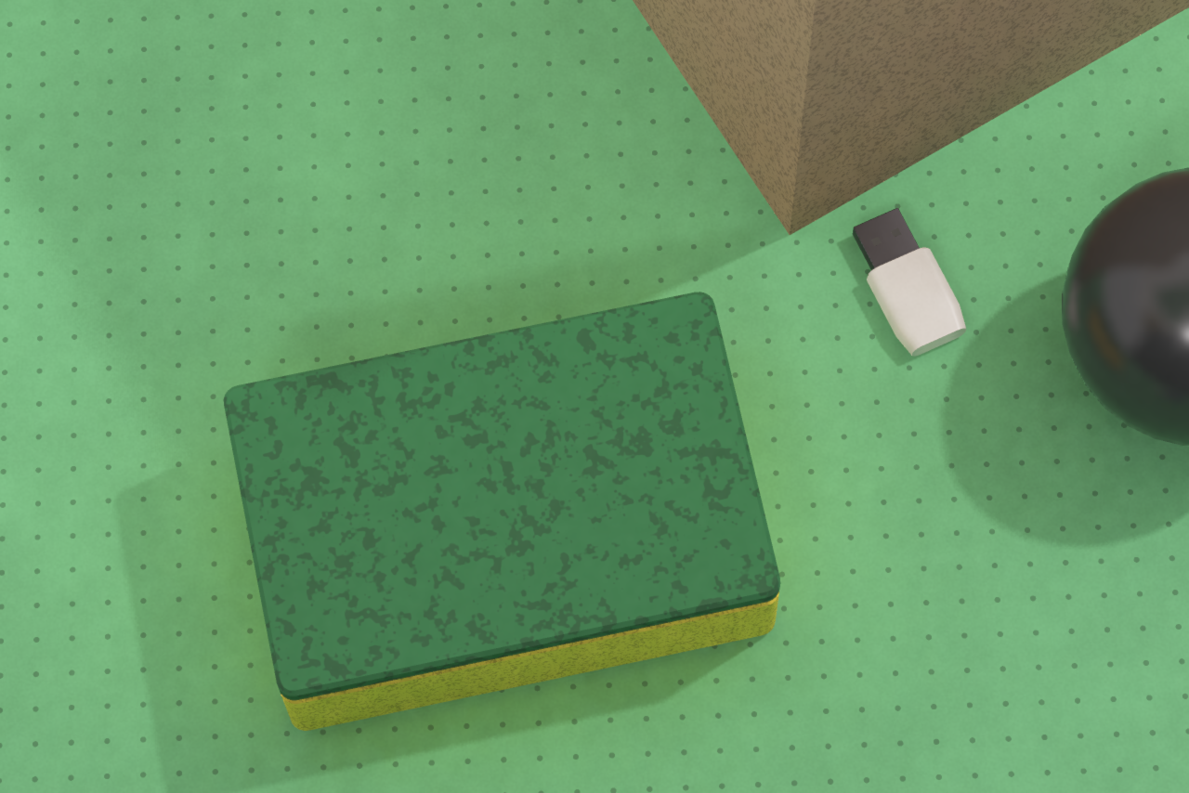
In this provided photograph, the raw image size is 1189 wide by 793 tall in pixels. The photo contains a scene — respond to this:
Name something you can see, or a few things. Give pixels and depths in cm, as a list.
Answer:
- sponge [502,511]: 79.8 cm

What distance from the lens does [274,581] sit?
79.3 centimetres

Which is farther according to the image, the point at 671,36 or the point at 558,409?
the point at 671,36

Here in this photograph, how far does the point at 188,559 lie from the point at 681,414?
12.2 centimetres

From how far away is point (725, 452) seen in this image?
80.2cm

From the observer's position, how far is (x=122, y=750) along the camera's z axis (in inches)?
32.18

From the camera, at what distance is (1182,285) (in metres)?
0.79

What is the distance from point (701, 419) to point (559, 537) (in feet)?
0.14

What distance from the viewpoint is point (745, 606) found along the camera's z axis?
0.80 metres

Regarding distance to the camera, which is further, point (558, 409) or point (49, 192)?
point (49, 192)

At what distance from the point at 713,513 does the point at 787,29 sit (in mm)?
111

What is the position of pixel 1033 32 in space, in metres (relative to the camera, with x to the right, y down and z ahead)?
(0.101, -0.084, 0.826)

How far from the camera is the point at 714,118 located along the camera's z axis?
86.3cm

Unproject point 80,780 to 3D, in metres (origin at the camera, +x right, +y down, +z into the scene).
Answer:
(-0.117, 0.088, 0.815)

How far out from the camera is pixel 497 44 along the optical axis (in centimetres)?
87.4

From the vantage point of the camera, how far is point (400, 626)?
79.0 cm

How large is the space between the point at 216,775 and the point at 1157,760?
21.4 centimetres

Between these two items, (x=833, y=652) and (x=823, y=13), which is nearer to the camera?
(x=823, y=13)
